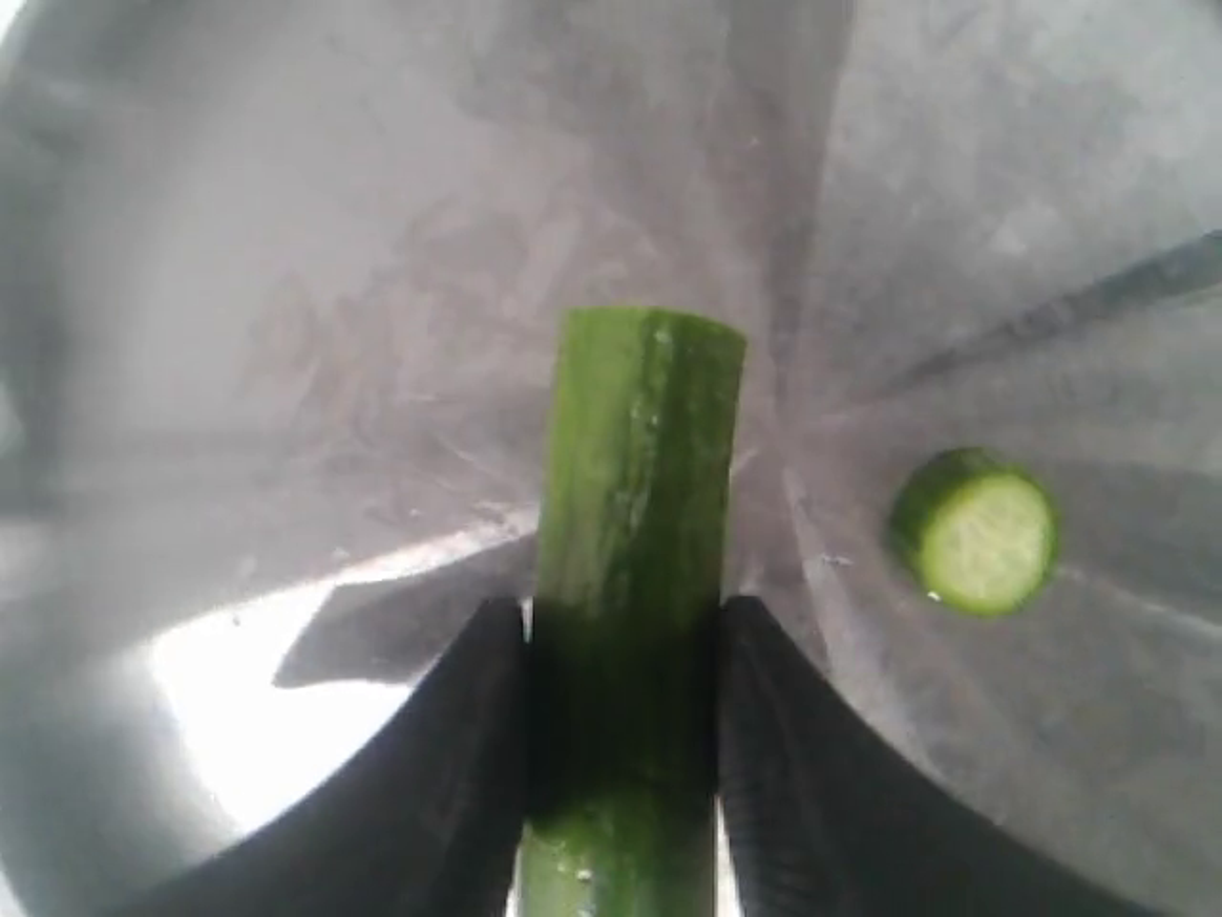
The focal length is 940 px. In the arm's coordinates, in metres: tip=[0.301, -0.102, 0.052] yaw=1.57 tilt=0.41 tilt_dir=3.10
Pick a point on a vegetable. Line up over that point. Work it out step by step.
Vegetable: at (634, 537)
Spot straight below the gripper: (621, 666)
Offset right in the picture ≈ 0.001 m
Offset up in the picture ≈ 0.018 m
Picture right, in the arm's axes = (cos(yaw), sin(yaw)) = (cos(1.57), sin(1.57)) = (0.001, 1.000)
Picture up, in the arm's axes = (-sin(yaw), cos(yaw)) = (-1.000, 0.001)
Move = offset right * picture right + offset up * picture up = 0.001 * (0.001, 1.000) + 0.018 * (-1.000, 0.001) = (-0.018, 0.001) m
Goal = tip + move = (0.301, -0.102) + (-0.018, 0.001) = (0.283, -0.101) m
Distance to move = sqrt((-0.018)^2 + 0.001^2) = 0.018 m
Lined up already (within 0.02 m)? 0.018 < 0.02, so yes
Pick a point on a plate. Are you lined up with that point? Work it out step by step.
Plate: at (289, 287)
Spot straight below the gripper: (621, 666)
Offset right in the picture ≈ -0.054 m
Offset up in the picture ≈ 0.055 m
Picture right, in the arm's axes = (cos(yaw), sin(yaw)) = (cos(1.57), sin(1.57)) = (0.001, 1.000)
Picture up, in the arm's axes = (-sin(yaw), cos(yaw)) = (-1.000, 0.001)
Move = offset right * picture right + offset up * picture up = -0.054 * (0.001, 1.000) + 0.055 * (-1.000, 0.001) = (-0.055, -0.054) m
Goal = tip + move = (0.301, -0.102) + (-0.055, -0.054) = (0.246, -0.156) m
Distance to move = sqrt((-0.055)^2 + (-0.054)^2) = 0.077 m
Lined up (within 0.02 m)? 0.077 >= 0.02, so no
